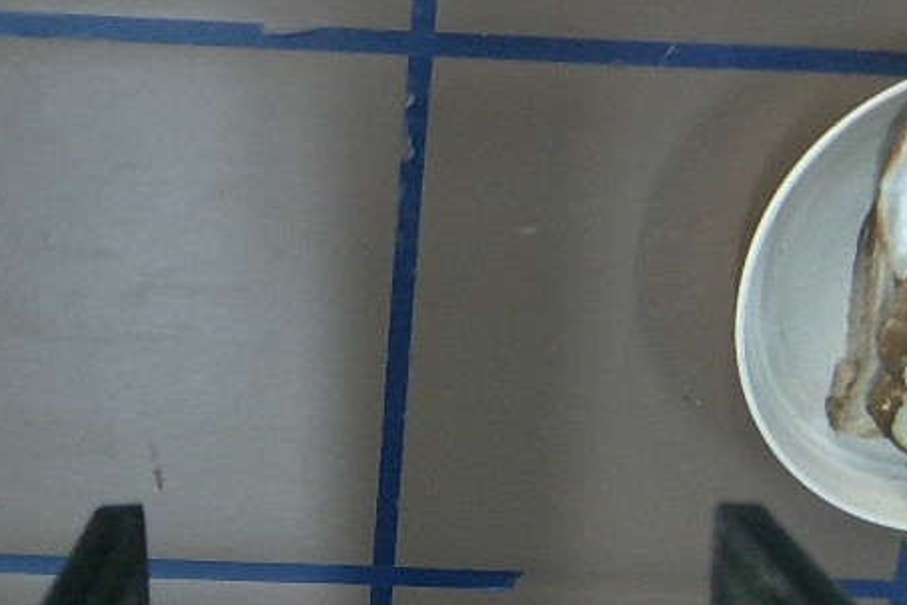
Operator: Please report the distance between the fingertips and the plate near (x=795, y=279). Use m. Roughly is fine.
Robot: Looks like 0.29 m.
